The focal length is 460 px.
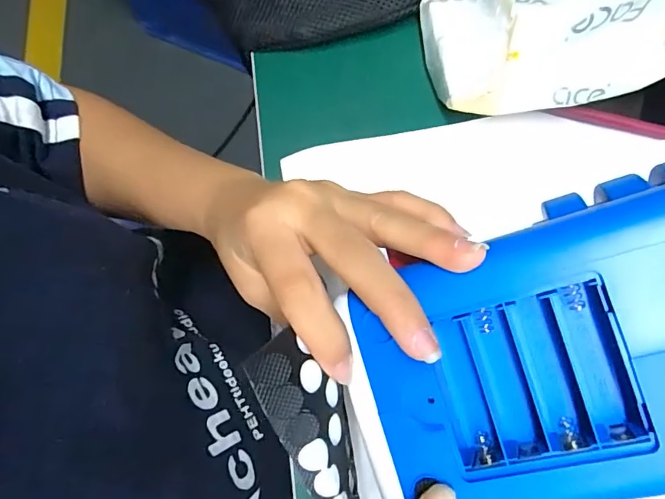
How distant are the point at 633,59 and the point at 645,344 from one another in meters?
0.233

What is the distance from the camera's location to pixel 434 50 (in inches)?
12.77

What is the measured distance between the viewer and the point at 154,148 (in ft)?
0.955

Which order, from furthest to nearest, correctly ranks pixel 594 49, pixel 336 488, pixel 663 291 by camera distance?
pixel 594 49
pixel 336 488
pixel 663 291

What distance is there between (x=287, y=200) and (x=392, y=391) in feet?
0.278

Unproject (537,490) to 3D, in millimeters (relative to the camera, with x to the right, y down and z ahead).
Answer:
(71, 83, 153)

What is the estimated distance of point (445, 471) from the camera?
6.39 inches

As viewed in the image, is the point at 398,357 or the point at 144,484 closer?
the point at 398,357

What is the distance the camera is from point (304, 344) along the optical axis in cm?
16.7

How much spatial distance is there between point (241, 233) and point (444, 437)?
0.361 feet

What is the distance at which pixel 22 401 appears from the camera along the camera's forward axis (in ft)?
0.633

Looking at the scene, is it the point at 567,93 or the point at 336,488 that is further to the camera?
the point at 567,93

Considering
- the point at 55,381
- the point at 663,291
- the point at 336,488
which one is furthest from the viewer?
the point at 55,381

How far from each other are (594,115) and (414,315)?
26.1 cm

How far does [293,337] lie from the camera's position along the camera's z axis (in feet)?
0.548

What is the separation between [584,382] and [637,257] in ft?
0.167

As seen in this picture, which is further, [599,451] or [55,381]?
[55,381]

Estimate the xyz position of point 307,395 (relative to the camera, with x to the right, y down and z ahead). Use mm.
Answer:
(-8, 52, 166)

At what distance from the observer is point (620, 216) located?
147mm

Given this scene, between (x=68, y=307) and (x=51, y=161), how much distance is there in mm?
119

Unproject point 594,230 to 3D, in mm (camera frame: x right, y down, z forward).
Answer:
(90, -6, 149)

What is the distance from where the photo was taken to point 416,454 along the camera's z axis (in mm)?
166

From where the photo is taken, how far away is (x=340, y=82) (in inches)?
14.63
